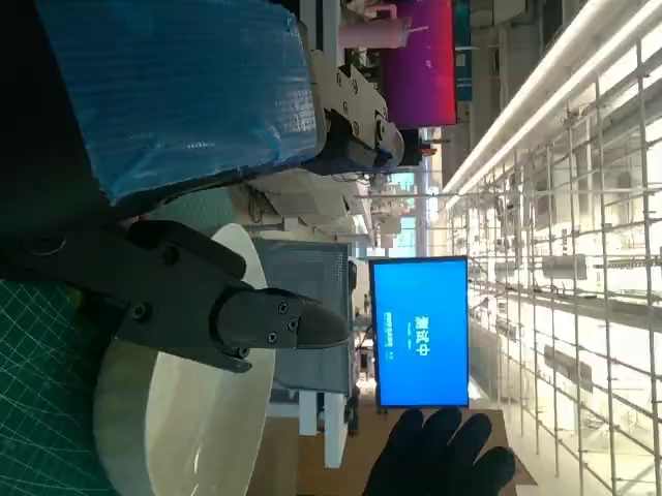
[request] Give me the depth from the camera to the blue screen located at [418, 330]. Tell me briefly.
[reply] 1.51 m.
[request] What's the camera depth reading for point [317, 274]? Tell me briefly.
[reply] Depth: 1.26 m.
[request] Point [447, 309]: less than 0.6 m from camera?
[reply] No
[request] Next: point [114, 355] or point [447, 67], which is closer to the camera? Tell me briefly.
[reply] Point [114, 355].
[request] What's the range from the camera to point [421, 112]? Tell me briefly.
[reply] Point [421, 112] sits about 1.82 m away.
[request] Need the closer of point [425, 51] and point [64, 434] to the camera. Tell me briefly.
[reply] The nearer one is point [64, 434].
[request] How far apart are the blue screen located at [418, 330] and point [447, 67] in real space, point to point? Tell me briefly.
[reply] It's about 1.13 m.
